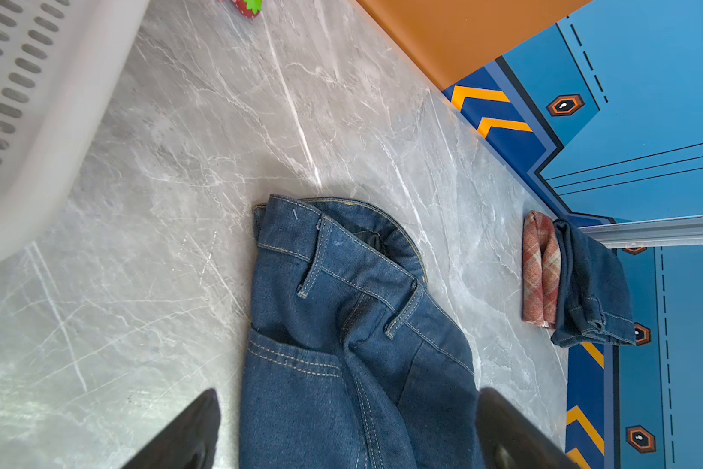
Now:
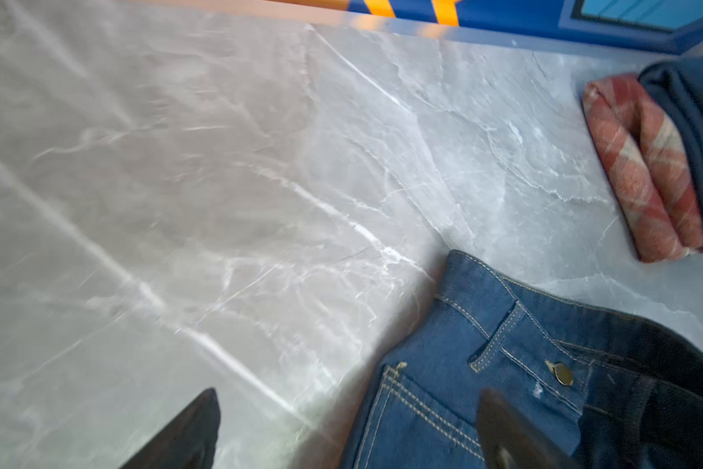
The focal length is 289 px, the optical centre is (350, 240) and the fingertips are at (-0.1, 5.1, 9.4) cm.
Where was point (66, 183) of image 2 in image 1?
[300, 88]
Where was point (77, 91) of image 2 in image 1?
[321, 42]
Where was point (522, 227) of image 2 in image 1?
[481, 264]
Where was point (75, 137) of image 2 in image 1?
[313, 66]
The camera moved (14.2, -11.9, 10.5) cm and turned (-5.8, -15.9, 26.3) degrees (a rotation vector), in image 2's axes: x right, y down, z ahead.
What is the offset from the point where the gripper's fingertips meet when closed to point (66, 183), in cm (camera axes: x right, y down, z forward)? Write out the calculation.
In image 1: (300, 88)
Lens distortion: small
Corrected for the turn = (300, 88) rotated by (5.8, 15.9, -26.3) degrees = (308, 78)
Disparity in x = 308 − 66 = 242 px
Pixels from centre = 308 − 350 = -42 px
Depth = (focal length × move right − pixels from centre × move ahead) / disparity = (289 × 14.2 − (-42) × 10.5) / 242 = (4103.8 − (-441)) / 242 = 4544.8 / 242 = 18.8 cm
Right of the camera ≈ -18.5 cm
Down from the camera ≈ -3.5 cm
Offset = (right, down, depth) − fingertips = (-18.5, -3.5, 18.8) − (-0.1, 5.1, 9.4) = (-18.4, -8.6, 9.4) cm
Would the fingertips close on that exact spot? no
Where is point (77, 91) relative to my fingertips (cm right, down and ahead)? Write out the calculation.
In image 1: (321, 42)
Lens distortion: small
Corrected for the turn = (321, 42) rotated by (5.8, 15.9, -26.3) degrees = (304, 22)
Disparity in x = 304 − 77 = 227 px
Pixels from centre = 304 − 350 = -46 px
Depth = (focal length × move right − pixels from centre × move ahead) / disparity = (289 × 14.2 − (-46) × 10.5) / 227 = (4103.8 − (-483)) / 227 = 4586.8 / 227 = 20.2 cm
Right of the camera ≈ -19.1 cm
Down from the camera ≈ -9.8 cm
Offset = (right, down, depth) − fingertips = (-19.1, -9.8, 20.2) − (-0.1, 5.1, 9.4) = (-19.0, -14.9, 10.8) cm
Would the fingertips close on that exact spot? no
